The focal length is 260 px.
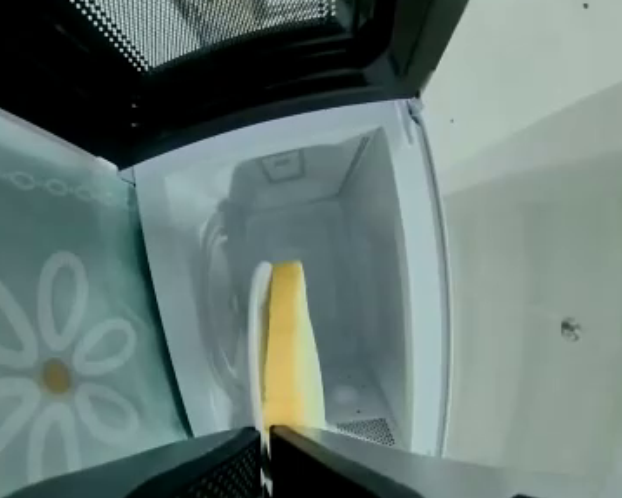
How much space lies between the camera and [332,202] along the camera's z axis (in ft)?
1.191

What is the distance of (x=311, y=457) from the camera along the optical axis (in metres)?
0.071

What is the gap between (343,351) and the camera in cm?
36.3

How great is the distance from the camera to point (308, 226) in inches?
14.23

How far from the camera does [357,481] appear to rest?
0.184 ft

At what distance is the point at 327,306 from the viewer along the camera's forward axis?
362 mm

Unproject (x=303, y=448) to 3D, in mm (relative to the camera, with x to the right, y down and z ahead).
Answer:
(0, 69, 76)

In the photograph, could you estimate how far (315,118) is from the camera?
0.552ft

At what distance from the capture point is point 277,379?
105mm

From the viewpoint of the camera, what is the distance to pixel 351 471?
61 millimetres
